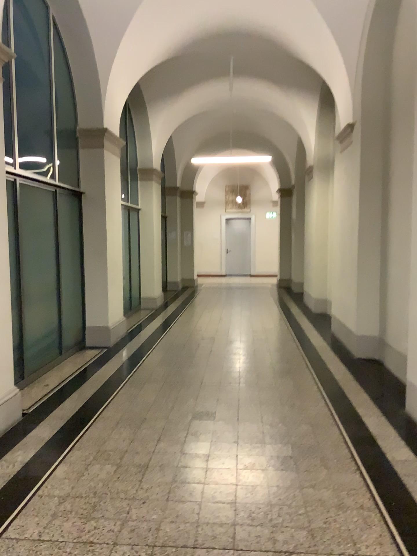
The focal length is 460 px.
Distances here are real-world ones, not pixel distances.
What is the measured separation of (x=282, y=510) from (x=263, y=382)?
7.33 ft

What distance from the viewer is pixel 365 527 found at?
2.43 metres

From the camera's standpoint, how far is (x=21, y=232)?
4.68 metres

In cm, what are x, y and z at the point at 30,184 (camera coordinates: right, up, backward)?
(-188, 93, -490)

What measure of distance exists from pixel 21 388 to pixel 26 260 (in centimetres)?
133

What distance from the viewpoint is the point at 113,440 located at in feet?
11.4

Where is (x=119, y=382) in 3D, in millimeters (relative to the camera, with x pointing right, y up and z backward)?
(-929, -1162, -4867)

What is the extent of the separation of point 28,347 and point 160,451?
218 cm

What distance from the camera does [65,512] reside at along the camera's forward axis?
2.58 m

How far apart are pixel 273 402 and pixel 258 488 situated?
1.48 m

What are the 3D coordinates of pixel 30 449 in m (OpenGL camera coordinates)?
(-1.27, -1.28, -3.32)

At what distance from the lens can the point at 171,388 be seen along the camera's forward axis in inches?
183

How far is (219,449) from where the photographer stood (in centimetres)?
331

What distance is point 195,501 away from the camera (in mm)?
2680

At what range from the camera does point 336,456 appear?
3.19 m

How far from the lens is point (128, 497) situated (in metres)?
2.72

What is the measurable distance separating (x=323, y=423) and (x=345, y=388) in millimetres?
850
